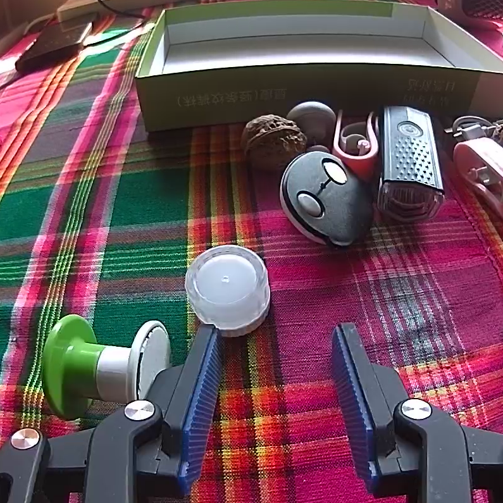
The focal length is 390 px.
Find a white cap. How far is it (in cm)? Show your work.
Location: (225, 282)
Edge pixels: (220, 246), (236, 336)
Apparent span = sqrt((236 - 220)**2 + (336 - 246)**2) = 91 px
True span ~ 3.0 cm
Distance = focal length * true span / apparent span = 390 * 3.0 / 91 = 12.9 cm
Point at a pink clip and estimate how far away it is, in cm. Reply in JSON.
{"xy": [485, 165], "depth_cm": 17.0}
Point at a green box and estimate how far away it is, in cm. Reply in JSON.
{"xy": [281, 39], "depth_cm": 30.3}
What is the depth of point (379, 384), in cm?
8.6
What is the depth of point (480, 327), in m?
0.129
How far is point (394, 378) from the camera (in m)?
0.088
